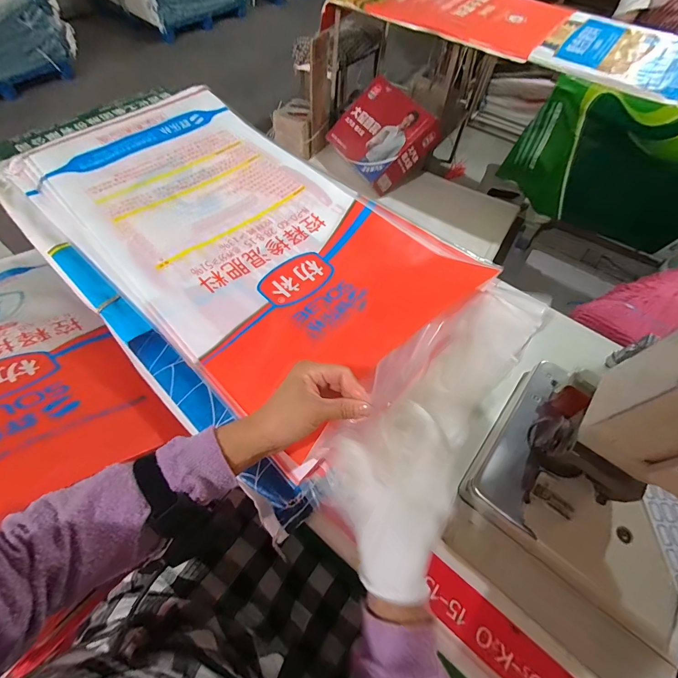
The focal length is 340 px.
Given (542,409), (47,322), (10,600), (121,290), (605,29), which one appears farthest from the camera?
(605,29)

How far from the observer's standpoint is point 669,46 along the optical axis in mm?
1169

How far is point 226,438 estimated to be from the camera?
1.060 ft

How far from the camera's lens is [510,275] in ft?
5.189

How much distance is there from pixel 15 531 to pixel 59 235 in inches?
21.12

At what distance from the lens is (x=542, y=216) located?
1560 mm

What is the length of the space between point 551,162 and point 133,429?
1.661m

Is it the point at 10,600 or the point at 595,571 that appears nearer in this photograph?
the point at 10,600

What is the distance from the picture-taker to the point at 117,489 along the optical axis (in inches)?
11.42

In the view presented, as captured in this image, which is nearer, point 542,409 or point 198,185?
point 542,409

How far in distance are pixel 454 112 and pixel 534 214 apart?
22.72 inches

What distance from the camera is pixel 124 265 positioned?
0.570 meters

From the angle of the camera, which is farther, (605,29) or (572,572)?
(605,29)

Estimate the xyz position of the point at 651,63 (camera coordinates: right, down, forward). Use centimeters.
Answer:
(98.0, -86.8, 110.1)

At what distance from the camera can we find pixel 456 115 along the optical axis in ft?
5.071

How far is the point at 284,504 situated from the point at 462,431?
266mm

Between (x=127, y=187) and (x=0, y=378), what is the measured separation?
40.3 cm

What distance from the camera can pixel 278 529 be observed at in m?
0.425

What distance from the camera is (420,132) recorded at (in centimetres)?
131.8

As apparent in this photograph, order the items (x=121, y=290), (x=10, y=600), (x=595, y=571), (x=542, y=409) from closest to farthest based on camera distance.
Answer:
(x=10, y=600) < (x=595, y=571) < (x=542, y=409) < (x=121, y=290)

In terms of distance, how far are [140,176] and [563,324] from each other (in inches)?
33.31

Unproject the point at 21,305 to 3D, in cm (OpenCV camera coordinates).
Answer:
(-66.7, -7.2, 70.3)

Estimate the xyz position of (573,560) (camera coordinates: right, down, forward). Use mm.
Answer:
(259, 245, 394)
